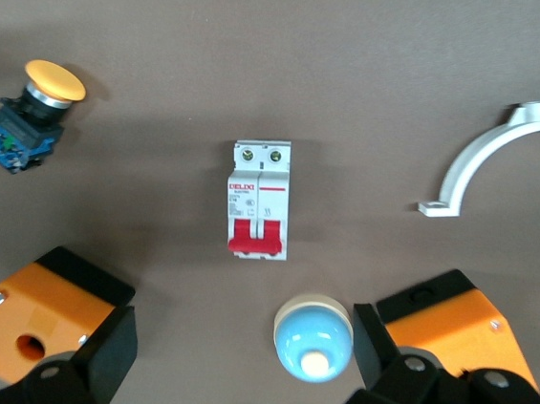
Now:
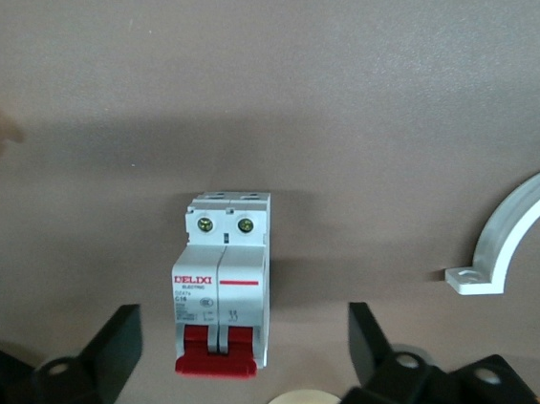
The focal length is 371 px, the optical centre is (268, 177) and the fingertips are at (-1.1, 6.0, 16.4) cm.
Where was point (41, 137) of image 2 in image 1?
[123, 96]
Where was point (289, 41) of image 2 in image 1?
[308, 29]
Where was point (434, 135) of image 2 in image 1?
[412, 100]
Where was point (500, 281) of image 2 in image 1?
[456, 206]
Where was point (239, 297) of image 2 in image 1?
[272, 199]
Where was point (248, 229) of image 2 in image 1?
[277, 159]
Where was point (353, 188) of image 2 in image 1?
[351, 139]
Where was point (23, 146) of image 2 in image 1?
[109, 103]
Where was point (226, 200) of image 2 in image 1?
[260, 141]
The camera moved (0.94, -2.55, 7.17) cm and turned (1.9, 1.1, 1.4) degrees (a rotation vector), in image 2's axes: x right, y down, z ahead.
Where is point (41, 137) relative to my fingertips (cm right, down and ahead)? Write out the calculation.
Same point in image 1: (123, 96)
Lens distortion: small
Without the rotation = (123, 96) rotated by (-1.9, -1.1, -1.4) degrees = (114, 112)
Shift in x = 114 - 41 = 73 px
Pixels from centre = 114 - 268 = -154 px
Depth = (focal length * move right - pixels from centre * move ahead) / shift = (371 * 0.94 - (-154) * 7.17) / 73 = (348.74 - (-1104.18)) / 73 = 1452.92 / 73 = 19.9 cm
Right of the camera = (x - centre x) * depth / focal length = (41 - 268) * 19.9 / 371 = -12.2 cm
Down from the camera = (y - centre y) * depth / focal length = (137 - 177) * 19.9 / 371 = -2.1 cm
Offset = (right, down, depth) - fingertips = (-12.2, -2.1, 19.9) - (-1.1, 6.0, 16.4) = (-11.1, -8.1, 3.5) cm
Between the fingers? no
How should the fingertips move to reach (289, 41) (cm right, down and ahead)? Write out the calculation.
Same point in image 1: (308, 29)
Lens distortion: small
Without the rotation = (308, 29) rotated by (-1.9, -1.1, -1.4) degrees = (297, 42)
Shift in x = 297 - 289 = 8 px, too small to triangulate
Estimated depth ≈ 18.2 cm
Right of the camera = (x - centre x) * depth / focal length = (289 - 268) * 18.2 / 371 = 1.0 cm
Down from the camera = (y - centre y) * depth / focal length = (41 - 177) * 18.2 / 371 = -6.7 cm
Offset = (right, down, depth) - fingertips = (1.0, -6.7, 18.2) - (-1.1, 6.0, 16.4) = (2.1, -12.7, 1.8) cm
Between the fingers? no
